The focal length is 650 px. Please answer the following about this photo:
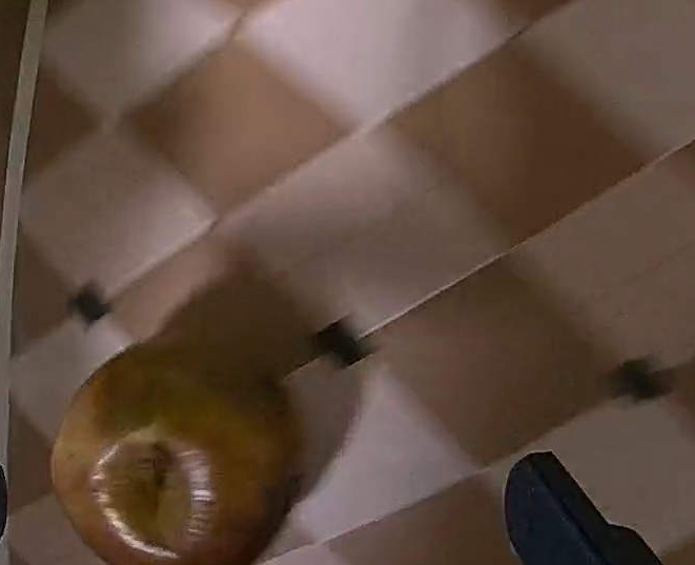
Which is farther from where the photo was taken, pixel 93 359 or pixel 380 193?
pixel 93 359

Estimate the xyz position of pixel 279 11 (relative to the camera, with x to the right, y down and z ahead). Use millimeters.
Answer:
(-19, -83, 187)

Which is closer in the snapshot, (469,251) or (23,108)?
(469,251)

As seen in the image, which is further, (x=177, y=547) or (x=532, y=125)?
(x=532, y=125)

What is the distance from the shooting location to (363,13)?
0.594 feet

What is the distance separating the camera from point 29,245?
0.691 feet

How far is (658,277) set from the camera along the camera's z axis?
16.4cm

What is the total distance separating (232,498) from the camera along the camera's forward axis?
14.0 centimetres

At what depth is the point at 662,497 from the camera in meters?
0.164

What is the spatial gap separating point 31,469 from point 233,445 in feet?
0.396

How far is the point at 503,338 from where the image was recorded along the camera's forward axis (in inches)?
6.88

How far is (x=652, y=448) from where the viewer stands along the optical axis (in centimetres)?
16.5

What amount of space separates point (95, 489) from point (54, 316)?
88 mm

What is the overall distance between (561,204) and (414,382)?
64mm

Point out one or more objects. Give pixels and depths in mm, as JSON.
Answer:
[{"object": "brown checkered mat", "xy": [466, 107], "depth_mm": 175}]

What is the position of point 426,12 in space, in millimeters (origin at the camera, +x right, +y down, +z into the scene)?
(25, -78, 177)

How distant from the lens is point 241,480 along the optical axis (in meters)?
0.141

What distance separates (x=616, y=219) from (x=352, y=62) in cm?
8.7
